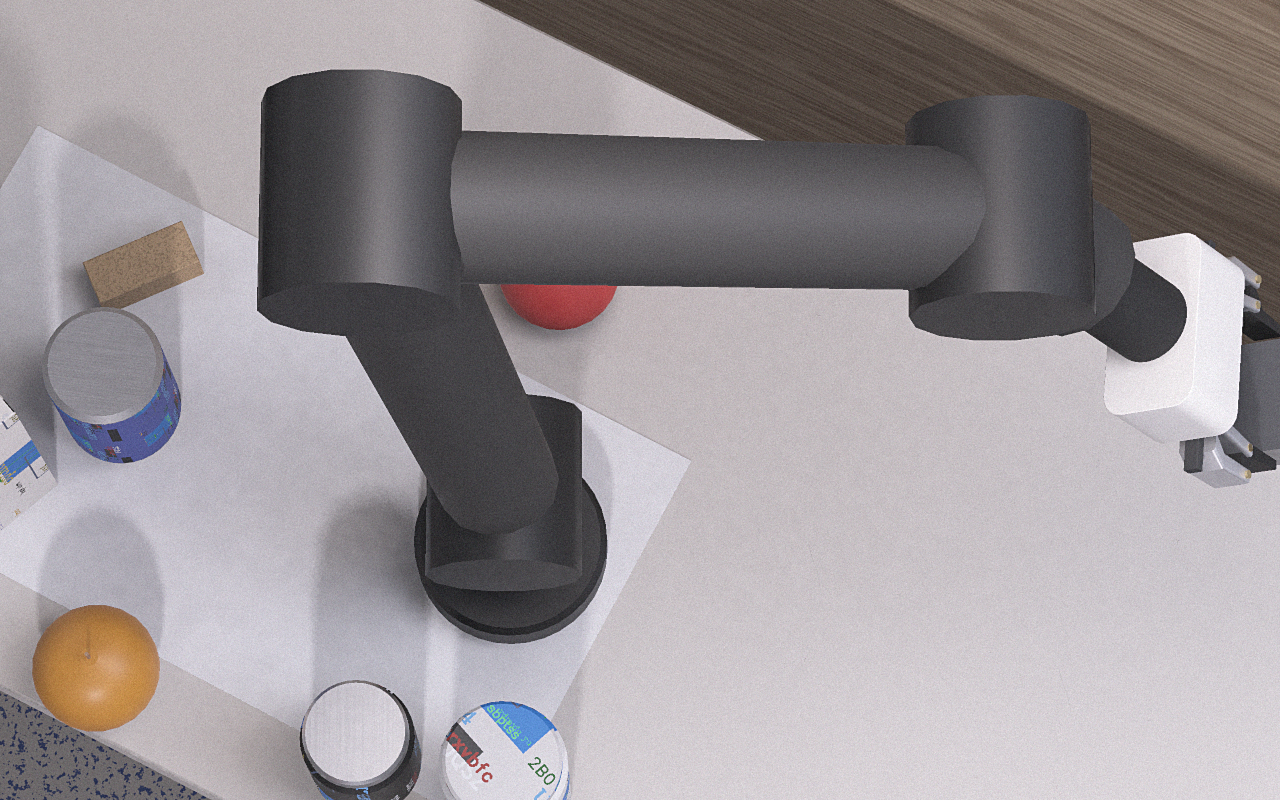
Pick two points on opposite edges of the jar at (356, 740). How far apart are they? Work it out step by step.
Physical size ≈ 7.1 cm
Endpoints: (300, 740), (417, 740)
Size in the image = 417 - 300 = 117 px
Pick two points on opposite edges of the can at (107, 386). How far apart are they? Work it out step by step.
Physical size ≈ 7.1 cm
Endpoints: (59, 411), (165, 358)
Size in the image = √((165 - 59)² + (411 - 358)²) = 119 px
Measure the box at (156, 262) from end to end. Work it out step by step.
Physical size ≈ 6.7 cm
Endpoints: (94, 288), (193, 247)
Size in the image = √((193 - 94)² + (288 - 247)²) = 107 px
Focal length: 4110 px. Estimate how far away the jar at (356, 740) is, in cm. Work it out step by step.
Depth = focal length × physical size / size in the image = 4110 × 7.1 / 117 = 249.4 cm
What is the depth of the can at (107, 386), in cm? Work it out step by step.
Depth = focal length × physical size / size in the image = 4110 × 7.1 / 119 = 245.2 cm
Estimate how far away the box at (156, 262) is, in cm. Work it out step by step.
Depth = focal length × physical size / size in the image = 4110 × 6.7 / 107 = 257.4 cm
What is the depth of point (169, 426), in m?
2.576
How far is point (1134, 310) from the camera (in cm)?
208.2
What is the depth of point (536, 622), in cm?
253.5
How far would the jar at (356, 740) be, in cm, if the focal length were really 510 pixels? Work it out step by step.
Depth = focal length × physical size / size in the image = 510 × 7.1 / 117 = 30.9 cm
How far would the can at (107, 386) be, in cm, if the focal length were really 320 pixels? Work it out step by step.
Depth = focal length × physical size / size in the image = 320 × 7.1 / 119 = 19.1 cm
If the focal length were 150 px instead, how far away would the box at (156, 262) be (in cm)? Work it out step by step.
Depth = focal length × physical size / size in the image = 150 × 6.7 / 107 = 9.4 cm
